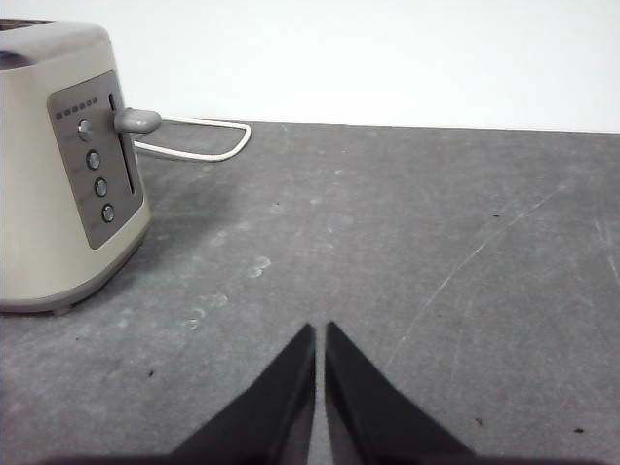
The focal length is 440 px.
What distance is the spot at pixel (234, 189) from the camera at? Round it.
0.51 metres
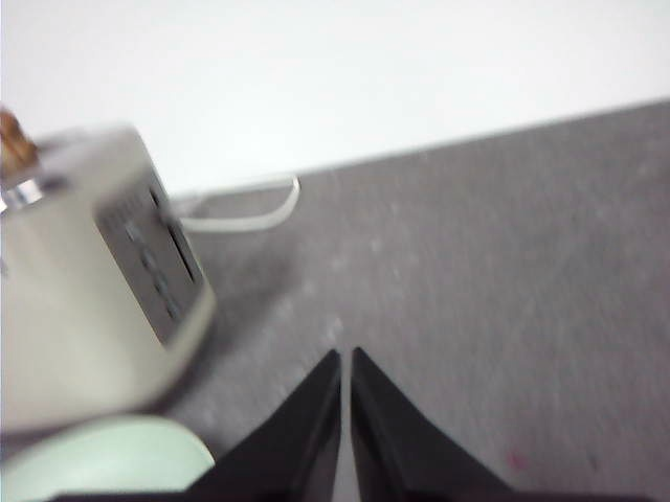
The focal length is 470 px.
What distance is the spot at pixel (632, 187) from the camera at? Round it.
0.47 metres
